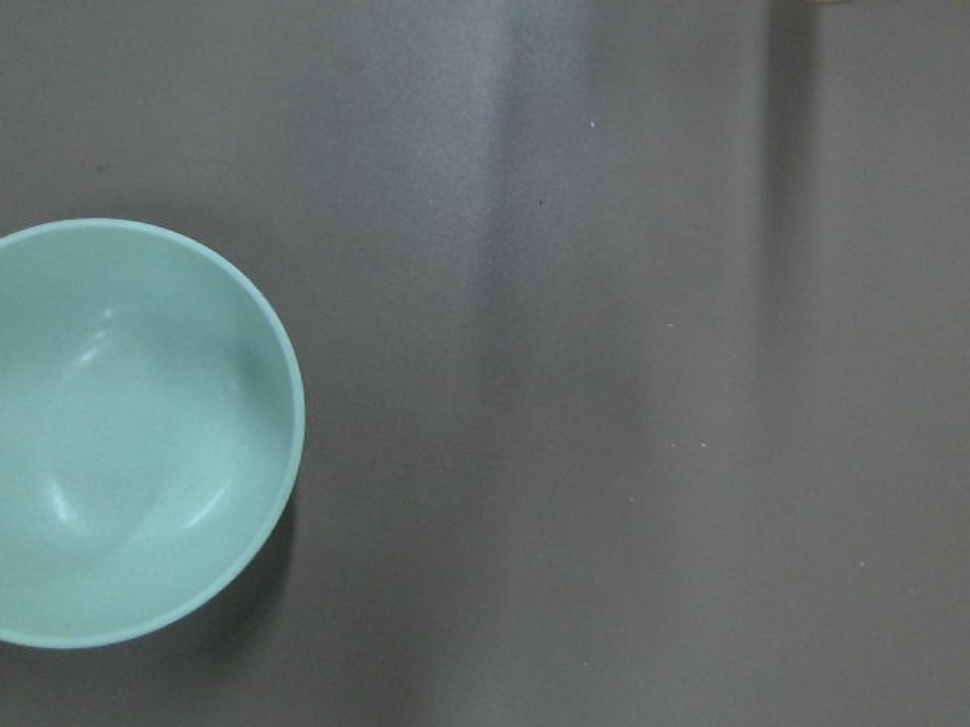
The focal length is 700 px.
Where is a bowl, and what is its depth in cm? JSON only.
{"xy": [153, 390], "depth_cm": 27.4}
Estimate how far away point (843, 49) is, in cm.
33.1
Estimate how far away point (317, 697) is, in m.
0.267
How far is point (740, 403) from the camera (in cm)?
30.0
